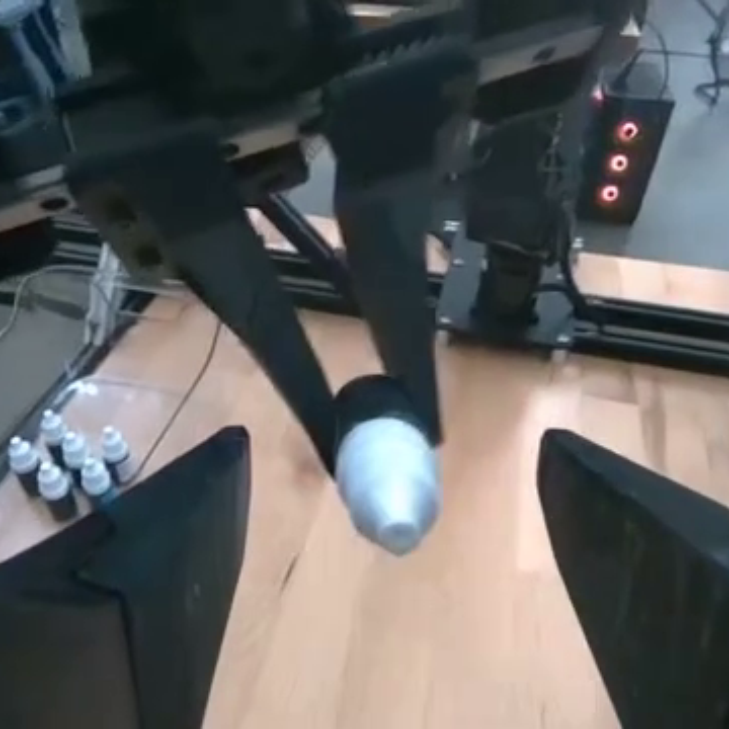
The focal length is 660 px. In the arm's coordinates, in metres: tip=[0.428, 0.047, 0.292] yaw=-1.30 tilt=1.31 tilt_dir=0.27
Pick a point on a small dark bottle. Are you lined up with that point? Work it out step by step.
Small dark bottle: pixel (51, 422)
Where the gripper would land if lowered vertically: (400, 472)
Gap right in the image ~ -0.221 m
Gap up in the image ~ 0.295 m
Image right, in the arm's axes = (cos(yaw), sin(yaw)) = (cos(-1.30), sin(-1.30)) = (0.267, -0.964)
Image up, in the arm's axes = (-sin(yaw), cos(yaw)) = (0.964, 0.267)
Move = gap right * image right + gap up * image up = -0.221 * (0.267, -0.964) + 0.295 * (0.964, 0.267) = (0.225, 0.292) m
Target = tip + move = (0.428, 0.047) + (0.225, 0.292) = (0.653, 0.339) m
Distance to move = sqrt(0.225**2 + 0.292**2) = 0.369 m
Lined up (within 0.02 m)? 0.369 >= 0.02, so no
